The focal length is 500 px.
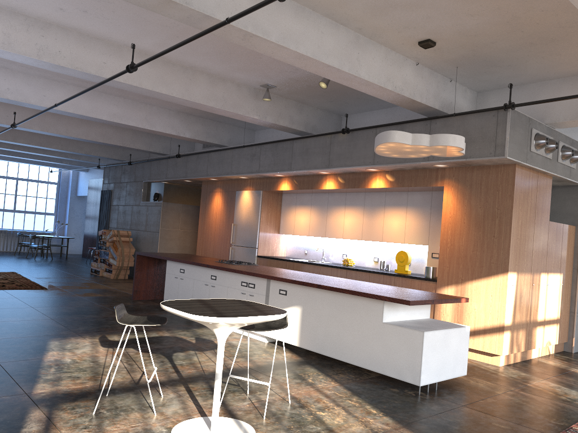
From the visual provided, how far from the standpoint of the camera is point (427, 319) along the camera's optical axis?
5889 millimetres

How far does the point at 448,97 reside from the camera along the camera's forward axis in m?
7.23

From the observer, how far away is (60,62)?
641 centimetres

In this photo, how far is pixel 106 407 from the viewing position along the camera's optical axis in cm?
409

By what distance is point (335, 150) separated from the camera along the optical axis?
8.49m

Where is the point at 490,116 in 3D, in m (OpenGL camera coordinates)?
(2.32, 1.42, -6.44)

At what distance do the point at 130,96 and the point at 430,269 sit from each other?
651 centimetres

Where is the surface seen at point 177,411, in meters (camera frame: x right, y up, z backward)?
(-1.09, -1.52, -4.12)

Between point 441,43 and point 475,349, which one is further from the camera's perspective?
point 475,349

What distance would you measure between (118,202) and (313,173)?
8397 millimetres

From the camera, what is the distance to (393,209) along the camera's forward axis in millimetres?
8787

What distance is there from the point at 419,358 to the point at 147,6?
4.23m

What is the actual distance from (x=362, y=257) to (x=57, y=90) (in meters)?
6.39

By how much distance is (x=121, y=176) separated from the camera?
15.2 meters

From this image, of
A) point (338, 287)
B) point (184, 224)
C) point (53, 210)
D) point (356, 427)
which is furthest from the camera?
point (53, 210)

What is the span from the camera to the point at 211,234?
1212 centimetres

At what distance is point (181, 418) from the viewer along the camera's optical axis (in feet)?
13.1

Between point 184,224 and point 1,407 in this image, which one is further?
point 184,224

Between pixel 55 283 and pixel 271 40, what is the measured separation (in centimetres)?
895

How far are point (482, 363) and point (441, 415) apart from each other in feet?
8.12

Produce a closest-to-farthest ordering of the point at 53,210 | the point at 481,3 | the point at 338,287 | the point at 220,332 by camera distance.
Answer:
the point at 220,332 → the point at 481,3 → the point at 338,287 → the point at 53,210

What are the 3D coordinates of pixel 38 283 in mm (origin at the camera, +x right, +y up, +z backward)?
(-6132, -1263, -11286)

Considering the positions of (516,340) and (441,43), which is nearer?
(441,43)
